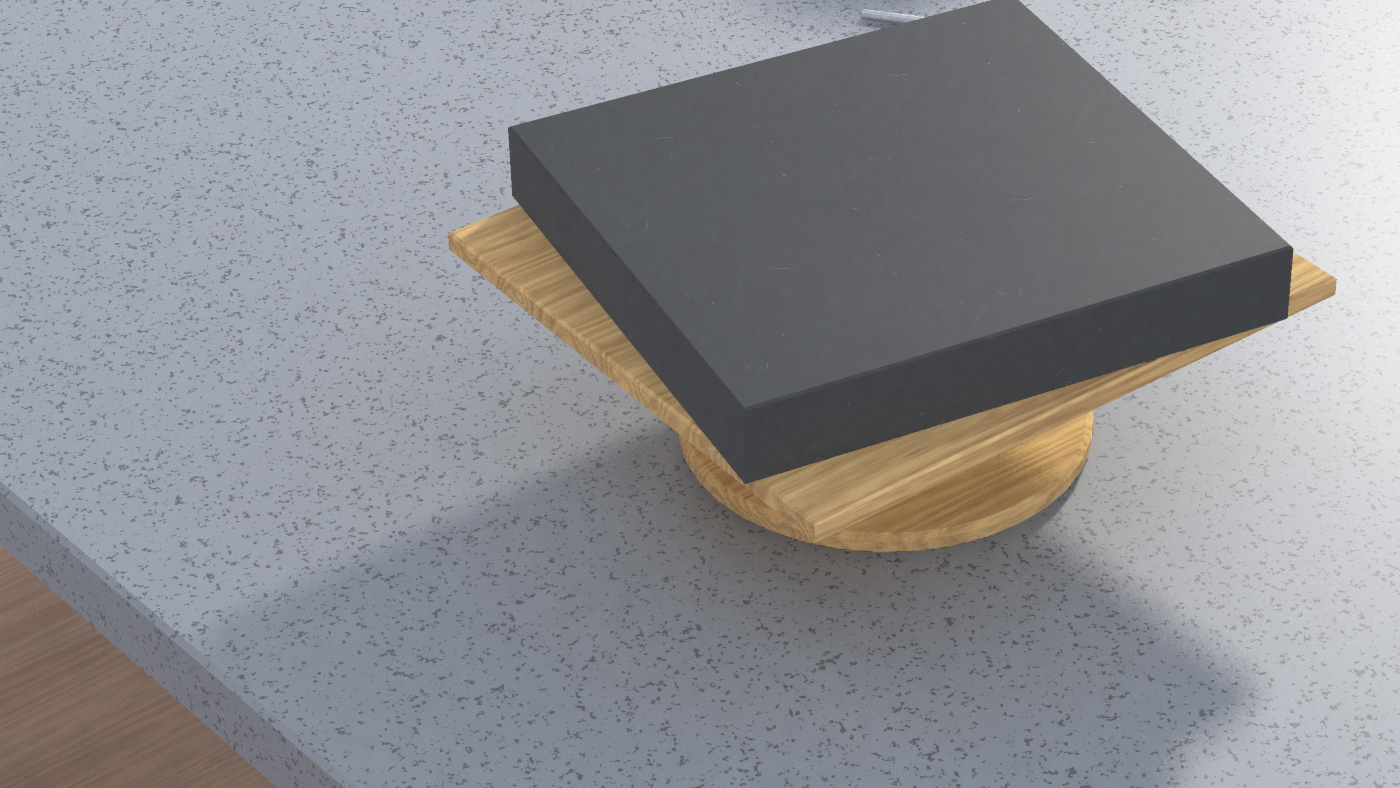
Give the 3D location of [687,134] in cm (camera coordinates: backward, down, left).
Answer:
(-119.5, -8.4, 0.4)

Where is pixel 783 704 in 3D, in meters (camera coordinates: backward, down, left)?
(-1.114, 0.094, -0.025)

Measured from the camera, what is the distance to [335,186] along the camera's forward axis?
53.40 inches

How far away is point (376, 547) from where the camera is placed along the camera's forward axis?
1181mm

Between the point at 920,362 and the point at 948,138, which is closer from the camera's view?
the point at 920,362

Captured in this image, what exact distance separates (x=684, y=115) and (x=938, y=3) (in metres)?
0.28

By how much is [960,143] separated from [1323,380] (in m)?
0.16

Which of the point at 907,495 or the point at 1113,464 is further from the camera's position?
the point at 1113,464

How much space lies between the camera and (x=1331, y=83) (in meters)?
1.40

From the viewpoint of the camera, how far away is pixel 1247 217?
1147mm

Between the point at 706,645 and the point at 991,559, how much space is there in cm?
9.9

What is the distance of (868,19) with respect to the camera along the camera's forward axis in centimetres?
144.4

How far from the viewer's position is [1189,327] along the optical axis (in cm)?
113.3

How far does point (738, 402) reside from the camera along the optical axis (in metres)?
1.07

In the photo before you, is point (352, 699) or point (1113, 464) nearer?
point (352, 699)

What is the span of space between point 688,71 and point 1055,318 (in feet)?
1.13

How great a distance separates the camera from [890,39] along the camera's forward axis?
1.24m

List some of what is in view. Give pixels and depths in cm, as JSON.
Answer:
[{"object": "box", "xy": [892, 233], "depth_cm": 114.5}]
